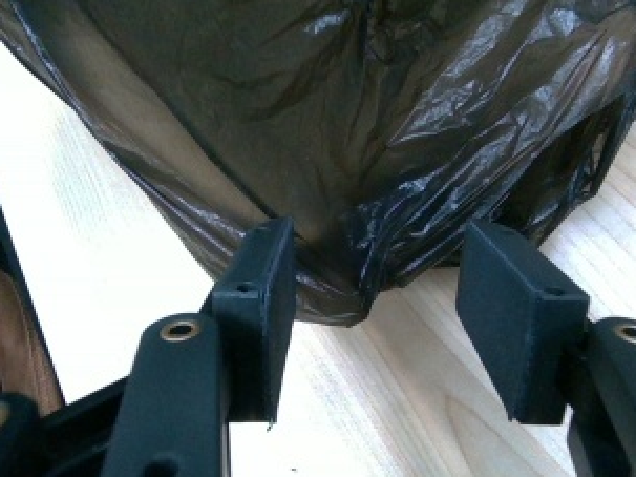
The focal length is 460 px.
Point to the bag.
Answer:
(362, 110)

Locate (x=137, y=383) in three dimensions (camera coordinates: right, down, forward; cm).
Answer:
(-2.3, 1.8, 5.8)

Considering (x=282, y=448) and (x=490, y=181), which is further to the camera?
(x=282, y=448)

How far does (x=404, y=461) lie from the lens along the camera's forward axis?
155mm

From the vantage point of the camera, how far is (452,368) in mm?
164

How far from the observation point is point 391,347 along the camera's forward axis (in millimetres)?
171

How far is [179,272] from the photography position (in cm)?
20.2

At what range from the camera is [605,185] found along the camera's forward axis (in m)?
0.178

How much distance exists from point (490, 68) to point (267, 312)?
75 mm

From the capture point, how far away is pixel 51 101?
26.2 centimetres

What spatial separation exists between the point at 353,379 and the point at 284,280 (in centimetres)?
9.7

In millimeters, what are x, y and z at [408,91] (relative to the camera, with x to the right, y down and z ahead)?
(21, -33, 103)

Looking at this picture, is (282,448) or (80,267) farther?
(80,267)

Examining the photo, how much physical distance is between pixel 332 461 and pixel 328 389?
0.079 feet

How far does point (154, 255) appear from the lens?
0.683 ft

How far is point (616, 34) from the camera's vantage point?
0.100 metres

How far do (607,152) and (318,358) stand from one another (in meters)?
0.119

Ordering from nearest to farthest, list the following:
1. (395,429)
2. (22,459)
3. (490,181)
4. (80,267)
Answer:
(22,459)
(490,181)
(395,429)
(80,267)
